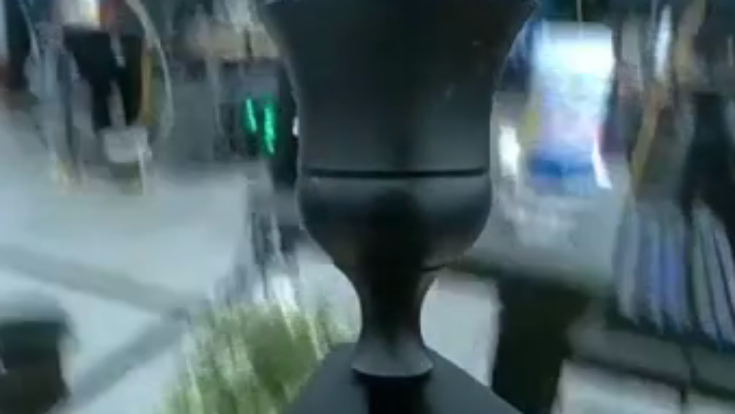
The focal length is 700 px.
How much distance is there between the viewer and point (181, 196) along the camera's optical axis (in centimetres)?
412.4

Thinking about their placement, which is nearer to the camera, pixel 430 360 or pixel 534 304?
pixel 430 360

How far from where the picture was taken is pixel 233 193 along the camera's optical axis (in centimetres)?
431.8

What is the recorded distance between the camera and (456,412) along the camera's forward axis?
0.261 feet

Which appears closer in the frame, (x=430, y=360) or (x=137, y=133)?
(x=430, y=360)

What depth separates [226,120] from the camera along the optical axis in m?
4.28

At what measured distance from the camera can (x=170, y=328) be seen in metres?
2.62

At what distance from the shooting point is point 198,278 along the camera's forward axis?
10.081 feet

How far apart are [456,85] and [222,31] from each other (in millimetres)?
4233

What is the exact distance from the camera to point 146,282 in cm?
295.7

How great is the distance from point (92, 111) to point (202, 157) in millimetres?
717

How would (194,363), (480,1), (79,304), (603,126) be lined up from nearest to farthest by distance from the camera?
(480,1) → (194,363) → (603,126) → (79,304)

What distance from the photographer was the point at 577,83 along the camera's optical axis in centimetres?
93.3

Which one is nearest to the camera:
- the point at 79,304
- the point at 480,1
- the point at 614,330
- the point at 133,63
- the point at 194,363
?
the point at 480,1

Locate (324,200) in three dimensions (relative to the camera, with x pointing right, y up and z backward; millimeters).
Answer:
(-6, 1, -88)

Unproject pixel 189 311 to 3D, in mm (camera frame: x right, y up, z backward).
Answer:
(-724, -422, -2779)

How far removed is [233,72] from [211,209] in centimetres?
83.8

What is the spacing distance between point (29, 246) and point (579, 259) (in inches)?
118.35

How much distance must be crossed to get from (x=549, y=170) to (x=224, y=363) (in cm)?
64.8

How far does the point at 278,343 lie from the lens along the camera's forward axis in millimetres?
429

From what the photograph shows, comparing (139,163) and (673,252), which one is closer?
(673,252)

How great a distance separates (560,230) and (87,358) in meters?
1.99

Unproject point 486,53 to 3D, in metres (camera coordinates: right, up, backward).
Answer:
(0.014, 0.018, -0.087)
